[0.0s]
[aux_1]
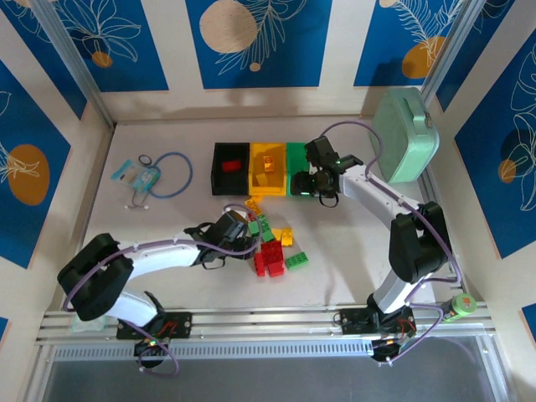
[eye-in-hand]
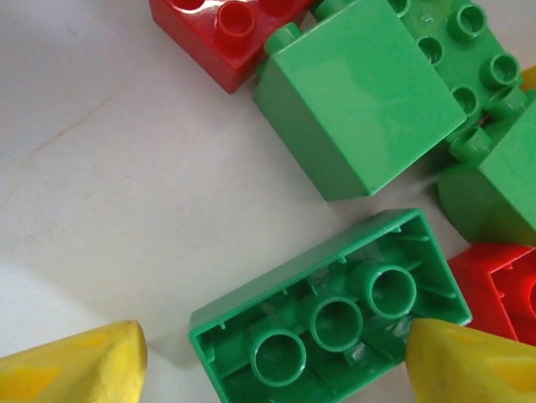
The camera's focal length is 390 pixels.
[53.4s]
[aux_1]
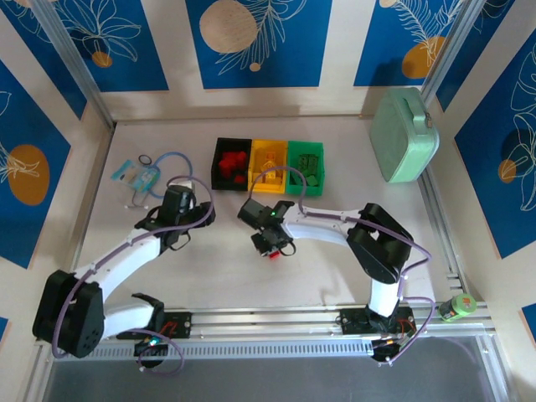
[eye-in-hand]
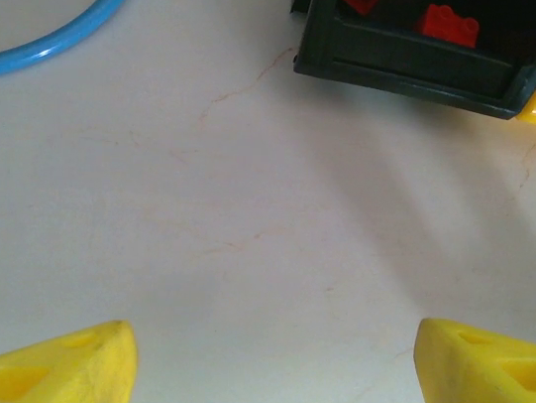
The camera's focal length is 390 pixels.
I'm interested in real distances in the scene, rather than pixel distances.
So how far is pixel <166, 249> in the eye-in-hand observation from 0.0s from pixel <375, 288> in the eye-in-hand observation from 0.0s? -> ~5.8 centimeters
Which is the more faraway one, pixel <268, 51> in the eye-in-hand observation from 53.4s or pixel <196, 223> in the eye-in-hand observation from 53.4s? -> pixel <268, 51> in the eye-in-hand observation from 53.4s
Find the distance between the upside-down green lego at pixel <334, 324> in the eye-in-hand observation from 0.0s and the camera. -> Somewhere near 10.1 centimeters.
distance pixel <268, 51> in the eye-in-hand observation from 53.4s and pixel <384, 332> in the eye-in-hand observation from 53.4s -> About 15.6 centimeters.
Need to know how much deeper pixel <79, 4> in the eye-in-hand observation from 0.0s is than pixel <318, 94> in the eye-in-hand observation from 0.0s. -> Depth difference is 2.2 centimeters.
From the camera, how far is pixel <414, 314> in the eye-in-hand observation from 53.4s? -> 19.2 centimeters or so.
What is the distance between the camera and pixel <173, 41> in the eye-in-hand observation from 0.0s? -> Depth: 11.1 centimeters.
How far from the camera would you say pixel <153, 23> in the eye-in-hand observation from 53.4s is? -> Estimated at 19.8 centimeters.
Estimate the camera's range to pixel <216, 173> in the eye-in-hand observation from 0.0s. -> Looks like 11.2 centimeters.
